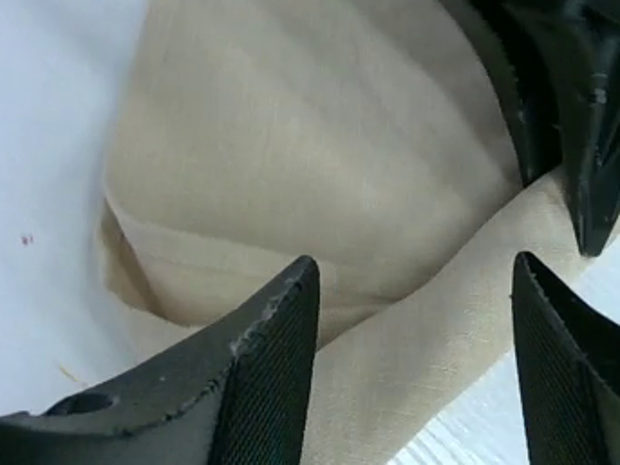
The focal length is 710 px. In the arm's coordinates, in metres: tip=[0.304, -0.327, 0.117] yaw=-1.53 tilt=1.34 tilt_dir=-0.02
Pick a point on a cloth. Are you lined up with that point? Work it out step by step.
Cloth: at (308, 111)
Where the gripper would land if lowered straight down: (336, 363)
Offset right in the picture ≈ -0.014 m
Offset up in the picture ≈ 0.097 m
Picture right, in the arm's axes = (cos(yaw), sin(yaw)) = (cos(-1.53), sin(-1.53)) = (0.041, -0.999)
Picture up, in the arm's axes = (-sin(yaw), cos(yaw)) = (0.999, 0.041)
Move = offset right × picture right + offset up × picture up = -0.014 × (0.041, -0.999) + 0.097 × (0.999, 0.041) = (0.096, 0.018) m
New position = tip + move = (0.304, -0.327) + (0.096, 0.018) = (0.400, -0.309) m
Length of the move = √(0.096² + 0.018²) = 0.098 m
Lined up (within 0.02 m)? 0.098 ≥ 0.02, so no
